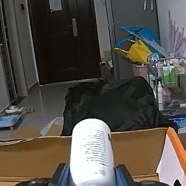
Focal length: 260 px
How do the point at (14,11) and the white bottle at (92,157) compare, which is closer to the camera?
the white bottle at (92,157)

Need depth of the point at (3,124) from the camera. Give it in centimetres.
269.1 centimetres

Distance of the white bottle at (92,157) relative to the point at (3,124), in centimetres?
274.7 centimetres

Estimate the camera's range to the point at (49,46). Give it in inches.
181.7 inches

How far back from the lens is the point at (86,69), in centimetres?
469.3 centimetres

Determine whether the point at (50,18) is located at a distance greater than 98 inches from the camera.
yep

